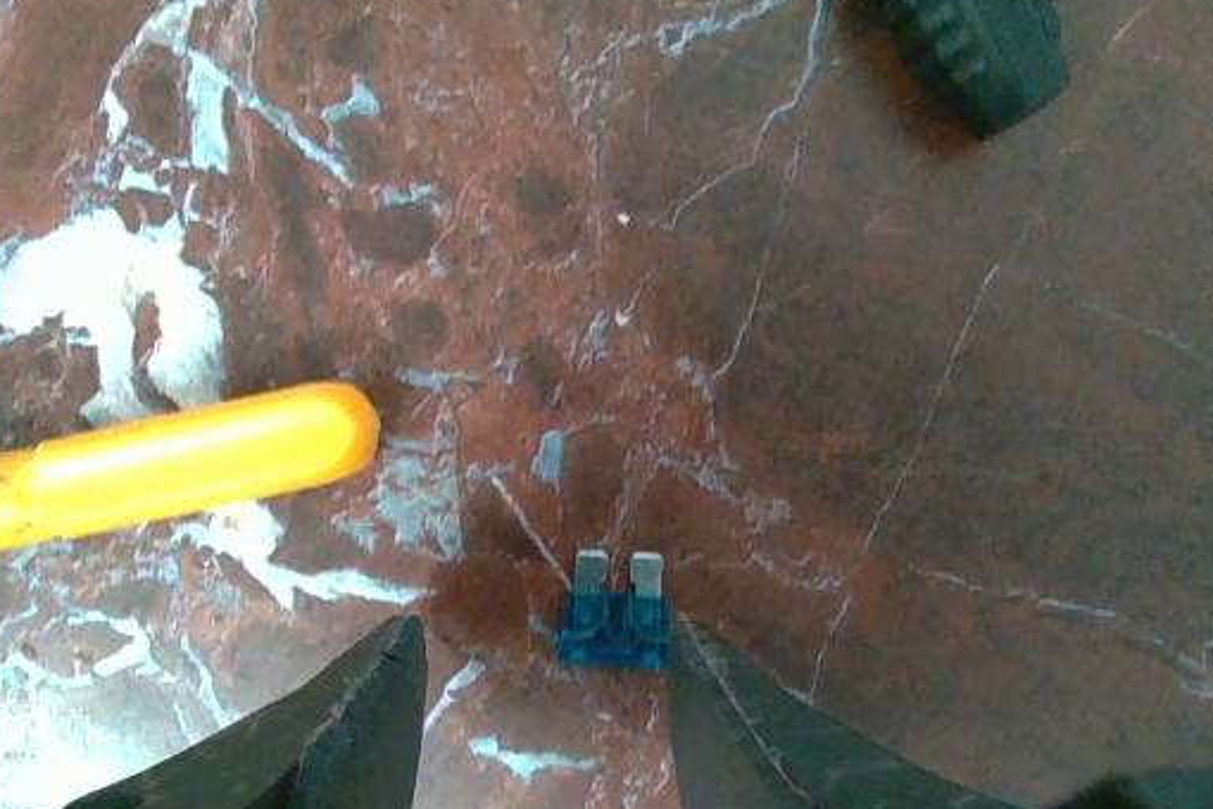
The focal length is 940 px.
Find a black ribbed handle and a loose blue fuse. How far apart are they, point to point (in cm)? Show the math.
Black ribbed handle: at (962, 27), depth ≈ 13.4 cm
Loose blue fuse: at (617, 619), depth ≈ 15.7 cm
Offset in the image plane ≈ 10.0 cm
Depth offset = 15.7 - 13.4 = 2.3 cm
Distance = √(offset in the image plane² + depth offset²) = √(10.0² + 2.3²) = 10.3 cm
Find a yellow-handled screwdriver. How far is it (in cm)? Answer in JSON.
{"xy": [141, 474], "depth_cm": 14.1}
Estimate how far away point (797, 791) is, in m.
0.078
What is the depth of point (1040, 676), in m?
0.161
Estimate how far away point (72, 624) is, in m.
0.161
